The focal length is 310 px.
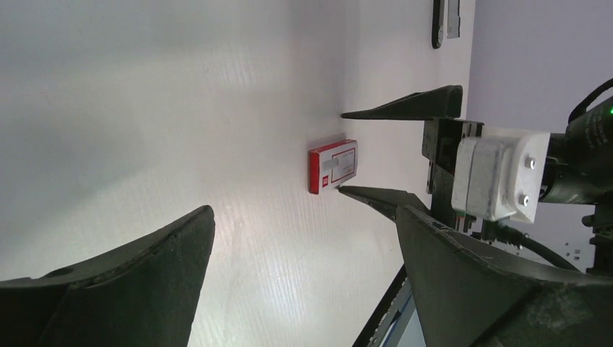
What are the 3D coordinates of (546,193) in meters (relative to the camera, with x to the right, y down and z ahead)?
(0.177, 0.013, 0.230)

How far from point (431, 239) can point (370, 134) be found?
0.273 meters

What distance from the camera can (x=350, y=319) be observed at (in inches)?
15.87

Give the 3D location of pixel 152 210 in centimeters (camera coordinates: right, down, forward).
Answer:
(-8.4, 1.8, 16.6)

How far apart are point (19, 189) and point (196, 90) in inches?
3.62

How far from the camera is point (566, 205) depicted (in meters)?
0.803

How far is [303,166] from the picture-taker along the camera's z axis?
0.270 m

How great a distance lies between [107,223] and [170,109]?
6.5 centimetres

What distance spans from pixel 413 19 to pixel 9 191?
457mm

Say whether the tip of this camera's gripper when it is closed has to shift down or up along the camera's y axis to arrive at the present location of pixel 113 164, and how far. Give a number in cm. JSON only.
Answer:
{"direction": "up", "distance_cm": 2.3}

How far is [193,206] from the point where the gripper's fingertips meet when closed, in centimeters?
7.7

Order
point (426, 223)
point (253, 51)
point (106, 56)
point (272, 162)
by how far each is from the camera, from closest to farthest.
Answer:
point (426, 223) → point (106, 56) → point (253, 51) → point (272, 162)

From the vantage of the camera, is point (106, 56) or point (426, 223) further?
point (106, 56)

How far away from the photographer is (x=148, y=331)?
8.8cm

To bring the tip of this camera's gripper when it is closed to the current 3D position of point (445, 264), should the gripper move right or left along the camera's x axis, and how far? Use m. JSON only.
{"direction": "right", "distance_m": 0.045}

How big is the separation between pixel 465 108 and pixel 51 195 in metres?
0.900

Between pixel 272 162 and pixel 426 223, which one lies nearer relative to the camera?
pixel 426 223

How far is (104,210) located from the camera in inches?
5.80

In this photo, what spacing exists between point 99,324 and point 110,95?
112 millimetres

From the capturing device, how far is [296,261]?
28.3cm

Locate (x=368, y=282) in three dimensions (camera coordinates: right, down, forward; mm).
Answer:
(82, 148, 434)

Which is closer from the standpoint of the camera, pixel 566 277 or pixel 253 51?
pixel 566 277

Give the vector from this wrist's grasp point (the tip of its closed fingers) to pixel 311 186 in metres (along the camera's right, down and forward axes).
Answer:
(0.004, -0.009, 0.130)

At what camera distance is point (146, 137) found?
0.158 m

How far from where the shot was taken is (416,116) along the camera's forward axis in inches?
9.37

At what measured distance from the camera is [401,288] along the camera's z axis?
0.565m

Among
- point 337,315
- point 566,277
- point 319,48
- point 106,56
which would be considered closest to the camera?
point 566,277
